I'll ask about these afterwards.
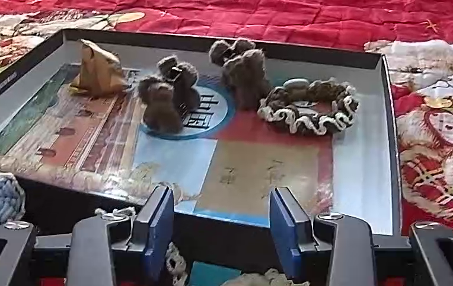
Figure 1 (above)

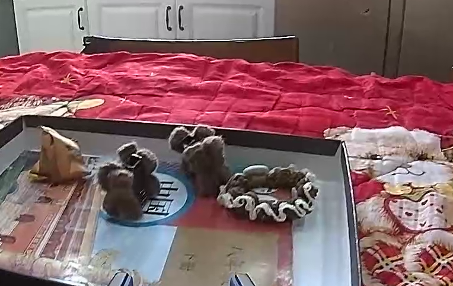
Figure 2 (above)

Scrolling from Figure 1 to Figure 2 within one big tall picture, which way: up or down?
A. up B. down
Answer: A
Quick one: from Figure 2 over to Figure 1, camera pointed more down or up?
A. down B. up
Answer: A
